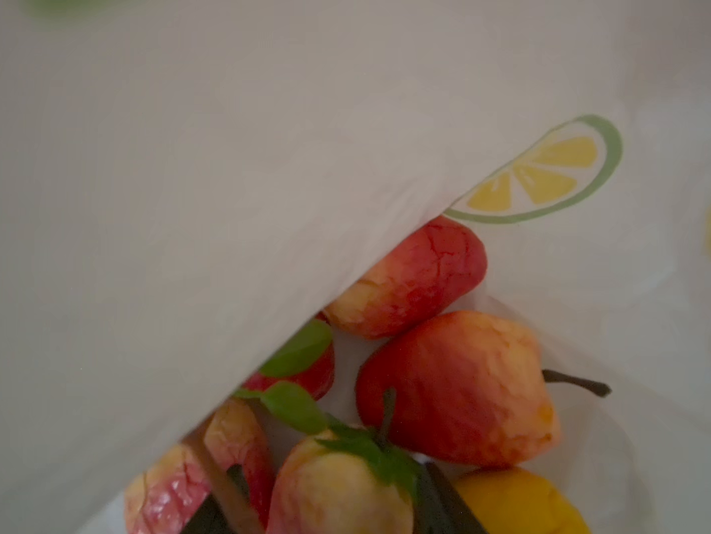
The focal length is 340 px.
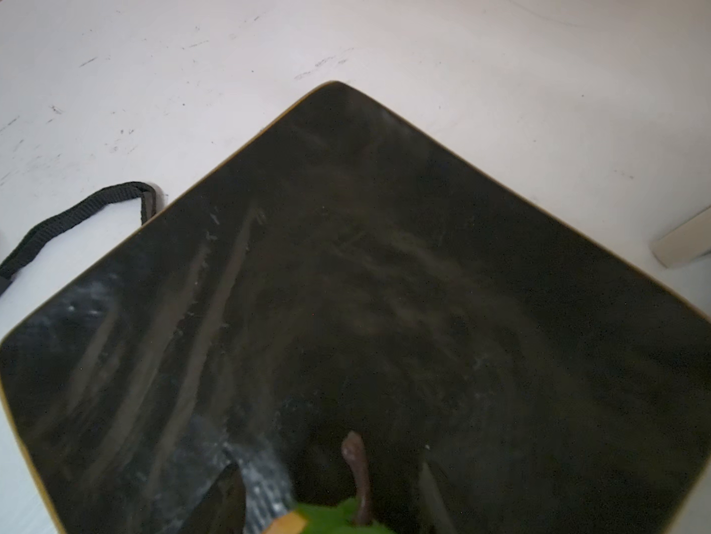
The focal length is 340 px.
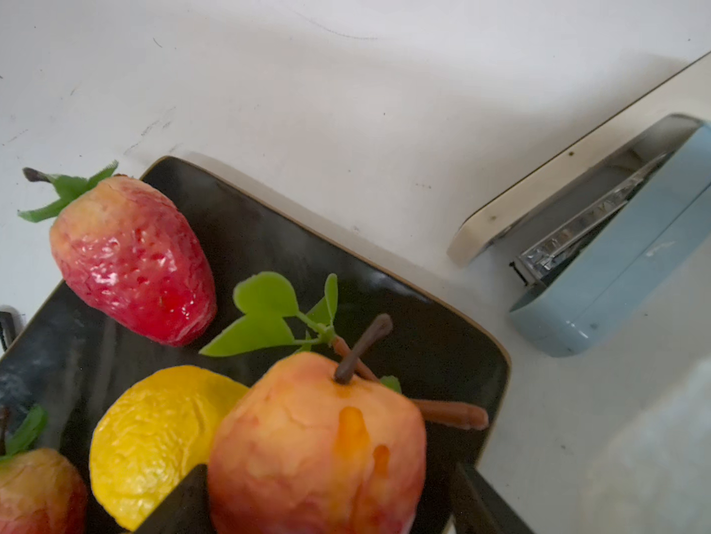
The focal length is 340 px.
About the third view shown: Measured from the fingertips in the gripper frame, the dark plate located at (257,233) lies 3.5 cm left, 3.6 cm up and 10.1 cm forward.
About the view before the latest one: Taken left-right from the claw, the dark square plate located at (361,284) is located 1.4 cm right.
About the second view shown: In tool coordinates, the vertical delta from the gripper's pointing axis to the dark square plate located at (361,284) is 2.7 cm up.
